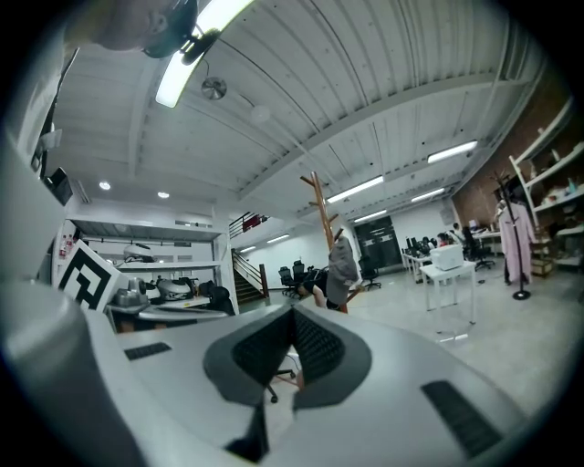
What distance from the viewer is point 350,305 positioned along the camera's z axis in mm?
2997

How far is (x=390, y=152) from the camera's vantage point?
209.0 cm

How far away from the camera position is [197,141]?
4.447 ft

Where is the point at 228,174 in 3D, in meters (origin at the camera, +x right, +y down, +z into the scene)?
(-1.090, -0.999, 2.109)

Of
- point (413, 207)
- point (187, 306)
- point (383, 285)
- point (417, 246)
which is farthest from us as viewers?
point (413, 207)

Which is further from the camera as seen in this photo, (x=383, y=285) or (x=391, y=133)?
(x=383, y=285)

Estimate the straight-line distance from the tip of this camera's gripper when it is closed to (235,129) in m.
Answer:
1.94

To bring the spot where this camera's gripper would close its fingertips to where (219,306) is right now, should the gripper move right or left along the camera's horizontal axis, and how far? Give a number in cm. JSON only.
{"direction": "left", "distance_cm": 75.0}

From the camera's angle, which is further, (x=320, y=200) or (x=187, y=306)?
(x=187, y=306)

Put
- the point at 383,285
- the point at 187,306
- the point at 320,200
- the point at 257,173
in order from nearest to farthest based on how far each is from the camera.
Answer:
the point at 320,200, the point at 187,306, the point at 257,173, the point at 383,285

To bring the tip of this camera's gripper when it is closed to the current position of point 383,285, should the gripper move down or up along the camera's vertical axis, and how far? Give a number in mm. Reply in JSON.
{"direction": "down", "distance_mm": 1562}

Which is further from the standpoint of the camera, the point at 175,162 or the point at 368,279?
the point at 368,279

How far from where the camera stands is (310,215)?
171.21 inches

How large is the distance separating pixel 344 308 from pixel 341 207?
13.606ft

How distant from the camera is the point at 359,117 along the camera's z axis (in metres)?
1.28

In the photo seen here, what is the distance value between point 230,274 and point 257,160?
5.949 feet

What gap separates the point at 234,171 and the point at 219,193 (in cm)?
56.3

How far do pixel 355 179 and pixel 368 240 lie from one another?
3150 mm

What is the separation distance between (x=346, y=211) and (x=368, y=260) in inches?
73.02

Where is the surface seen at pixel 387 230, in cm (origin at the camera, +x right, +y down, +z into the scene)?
(369.6, -12.5, 477.6)

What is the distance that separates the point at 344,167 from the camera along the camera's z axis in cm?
244.5

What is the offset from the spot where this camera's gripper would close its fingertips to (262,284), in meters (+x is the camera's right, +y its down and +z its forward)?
(-1.142, 1.857, 4.838)

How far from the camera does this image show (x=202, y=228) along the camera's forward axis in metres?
1.53

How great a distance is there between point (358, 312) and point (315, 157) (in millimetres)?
3100

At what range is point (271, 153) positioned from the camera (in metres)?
1.88

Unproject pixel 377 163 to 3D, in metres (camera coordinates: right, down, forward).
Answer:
(1.745, -1.445, 2.410)

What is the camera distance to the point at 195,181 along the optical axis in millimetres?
2048
